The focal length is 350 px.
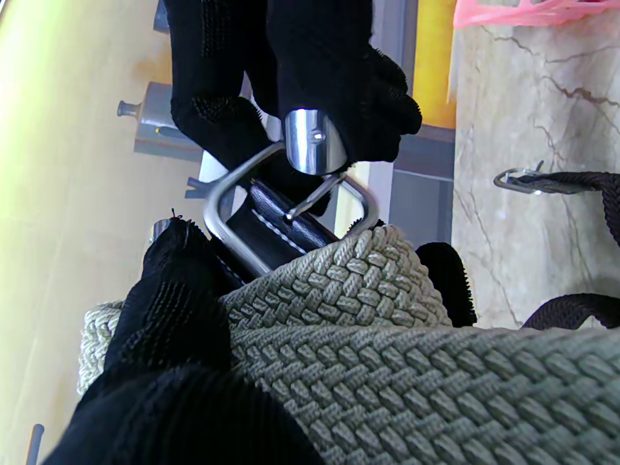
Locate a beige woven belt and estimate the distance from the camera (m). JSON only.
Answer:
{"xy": [369, 361], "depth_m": 0.069}

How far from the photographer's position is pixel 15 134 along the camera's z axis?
16.27 inches

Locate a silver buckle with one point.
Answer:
(291, 200)

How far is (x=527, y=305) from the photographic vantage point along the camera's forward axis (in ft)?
0.992

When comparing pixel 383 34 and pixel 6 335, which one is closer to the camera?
pixel 6 335

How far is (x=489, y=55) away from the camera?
43.6 centimetres

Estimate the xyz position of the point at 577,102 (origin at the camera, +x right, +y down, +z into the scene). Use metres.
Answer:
(0.196, -0.095, 0.278)

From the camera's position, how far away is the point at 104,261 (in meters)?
0.394

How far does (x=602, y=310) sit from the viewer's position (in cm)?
19.6

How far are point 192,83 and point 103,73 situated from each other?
1.428 feet

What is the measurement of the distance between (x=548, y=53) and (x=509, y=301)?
0.708 feet

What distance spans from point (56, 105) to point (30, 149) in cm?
6.6

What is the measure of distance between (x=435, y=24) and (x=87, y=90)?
0.498m

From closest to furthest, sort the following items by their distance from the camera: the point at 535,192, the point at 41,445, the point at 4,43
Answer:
the point at 535,192 < the point at 41,445 < the point at 4,43

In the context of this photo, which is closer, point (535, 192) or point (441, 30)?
point (535, 192)

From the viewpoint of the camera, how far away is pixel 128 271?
395 mm

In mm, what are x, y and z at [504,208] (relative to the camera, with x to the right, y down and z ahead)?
(187, -23, 359)

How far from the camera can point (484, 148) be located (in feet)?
1.380

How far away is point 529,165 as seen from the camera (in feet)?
1.076
